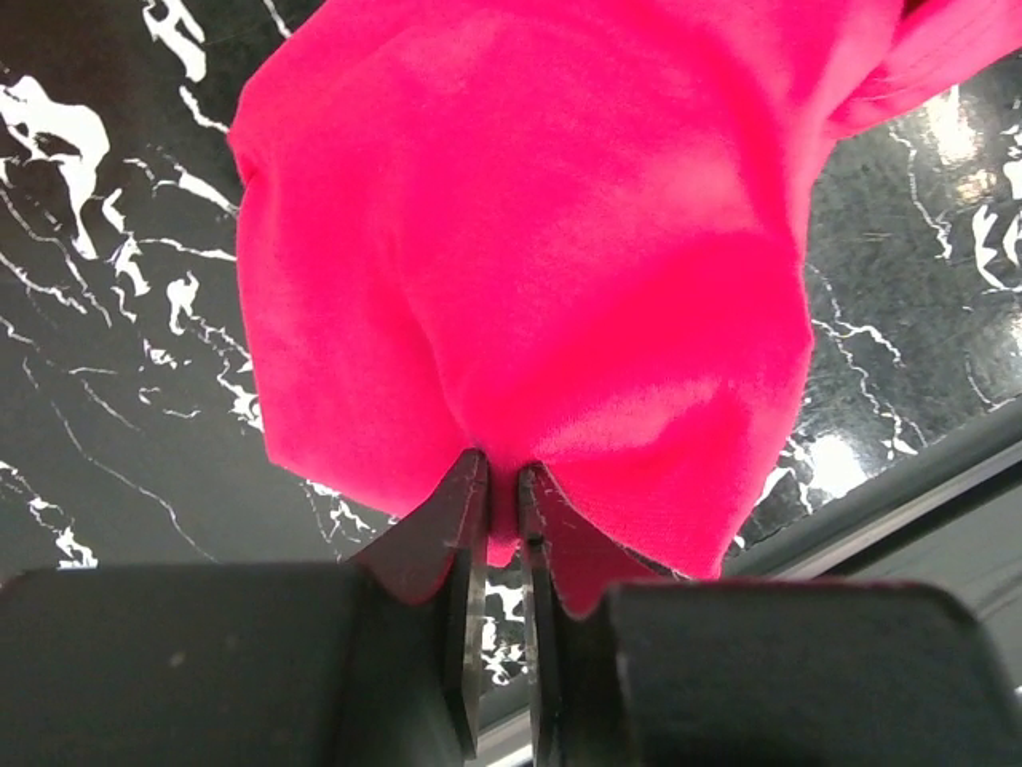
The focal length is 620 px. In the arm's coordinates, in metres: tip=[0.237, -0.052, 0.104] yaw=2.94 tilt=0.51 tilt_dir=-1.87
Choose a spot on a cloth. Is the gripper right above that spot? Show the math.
Cloth: at (522, 224)
Where the gripper would land: (505, 470)
Gap right in the image ≈ 0.004 m
Gap up in the image ≈ 0.055 m
Image right, in the arm's axes = (cos(yaw), sin(yaw)) = (cos(2.94), sin(2.94)) = (-0.980, 0.200)
Image up, in the arm's axes = (-sin(yaw), cos(yaw)) = (-0.200, -0.980)
Move = gap right · image right + gap up · image up = 0.004 · (-0.980, 0.200) + 0.055 · (-0.200, -0.980) = (-0.015, -0.053) m
Target = tip + move = (0.237, -0.052) + (-0.015, -0.053) = (0.222, -0.105) m
Distance to move = √((-0.015)² + (-0.053)²) = 0.055 m
Lined up (within 0.02 m)? 0.055 ≥ 0.02, so no
